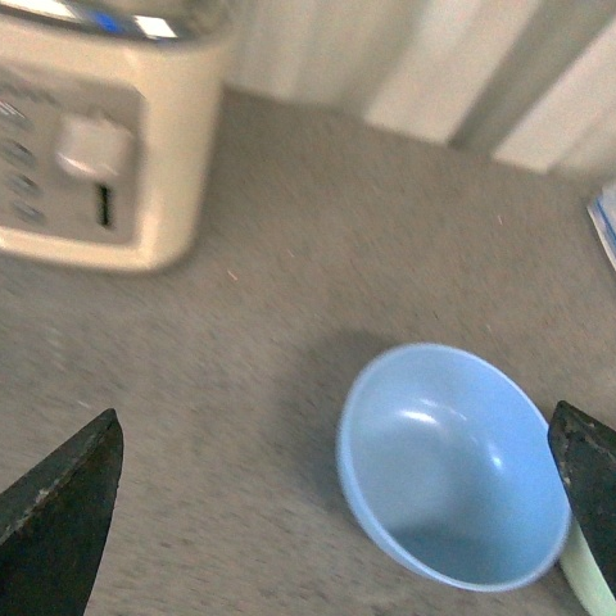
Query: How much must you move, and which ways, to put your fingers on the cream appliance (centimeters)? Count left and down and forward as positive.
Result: 10.8, -3.3, 17.5
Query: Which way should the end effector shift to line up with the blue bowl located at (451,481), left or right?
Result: right
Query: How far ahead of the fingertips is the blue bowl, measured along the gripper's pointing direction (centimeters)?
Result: 15.6
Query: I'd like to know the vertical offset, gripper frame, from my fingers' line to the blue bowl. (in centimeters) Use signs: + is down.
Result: 19.1
